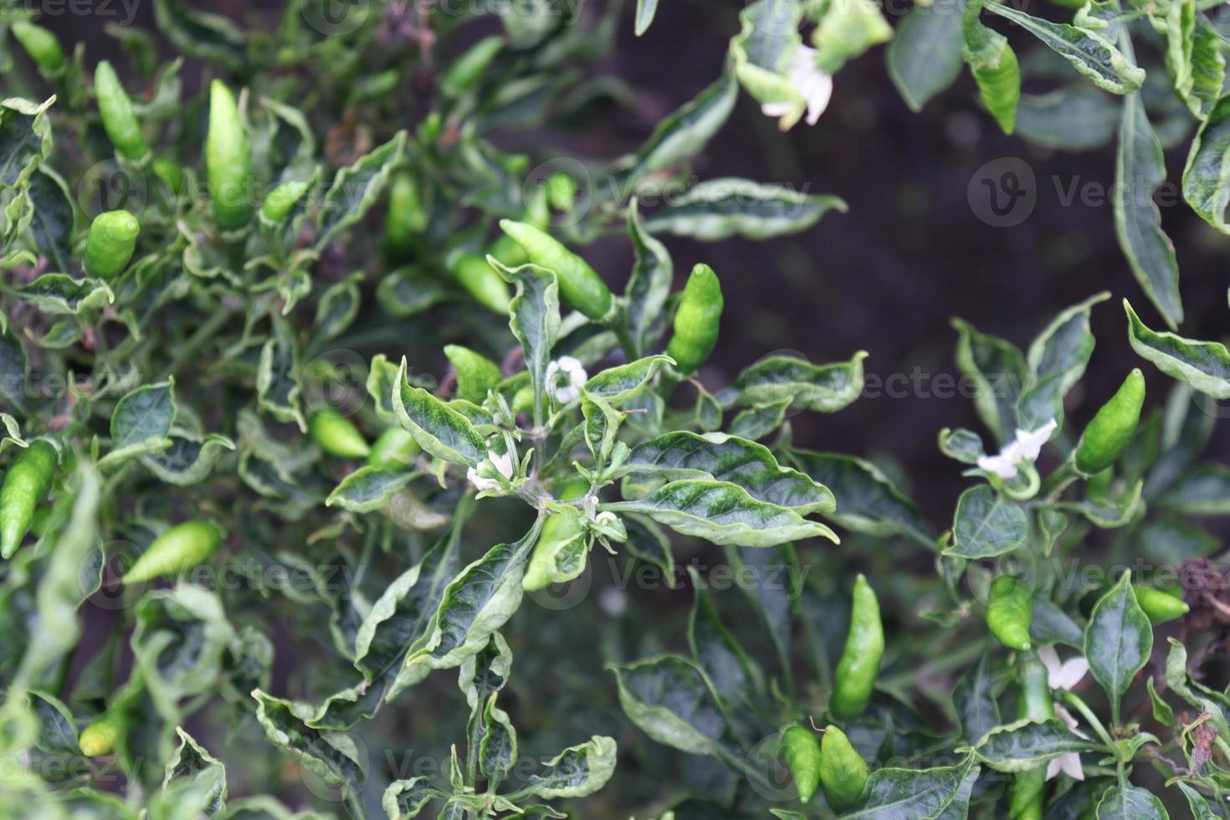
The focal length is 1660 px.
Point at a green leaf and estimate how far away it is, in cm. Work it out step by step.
Pixel: (1144, 208)
Opposite edges: (1119, 38), (1171, 326)
Span in the image = √((1171 − 1119)² + (326 − 38)²) = 293 px
Real span ≈ 6.1 cm
Depth = focal length × real span ÷ span in the image = 1660 × 6.1 ÷ 293 = 34.6 cm
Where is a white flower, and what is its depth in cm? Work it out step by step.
Pixel: (1064, 683)
Opposite edges: (1052, 647), (1070, 777)
Span in the image = √((1070 − 1052)² + (777 − 647)²) = 131 px
Real span ≈ 2.8 cm
Depth = focal length × real span ÷ span in the image = 1660 × 2.8 ÷ 131 = 35.5 cm
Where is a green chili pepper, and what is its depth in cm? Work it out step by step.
Pixel: (228, 160)
Opposite edges: (219, 80), (234, 230)
Span in the image = √((234 − 219)² + (230 − 80)²) = 151 px
Real span ≈ 3.1 cm
Depth = focal length × real span ÷ span in the image = 1660 × 3.1 ÷ 151 = 34.1 cm
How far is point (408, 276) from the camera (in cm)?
37.8
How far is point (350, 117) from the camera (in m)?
0.396
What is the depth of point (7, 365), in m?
0.330
